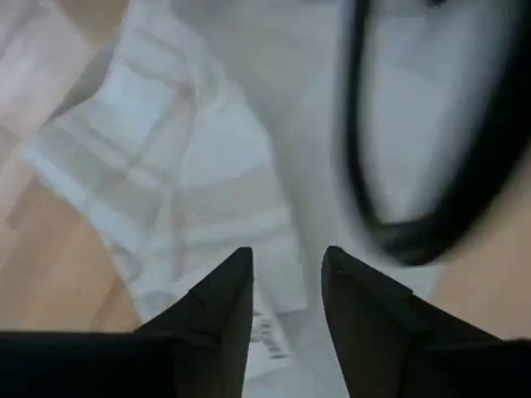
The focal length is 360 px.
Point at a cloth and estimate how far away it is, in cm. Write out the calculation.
Position in the image: (155, 156)
Edges: (112, 253), (268, 140)
Size in pixels = sqrt((268 - 112)**2 + (253 - 140)**2) = 193 px
Physical size ~ 11.5 cm
Distance from the camera = focal length * physical size / size in pixels = 360 * 11.5 / 193 = 21.5 cm
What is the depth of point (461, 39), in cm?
18.9
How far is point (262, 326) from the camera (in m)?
0.177
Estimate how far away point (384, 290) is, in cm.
7.5
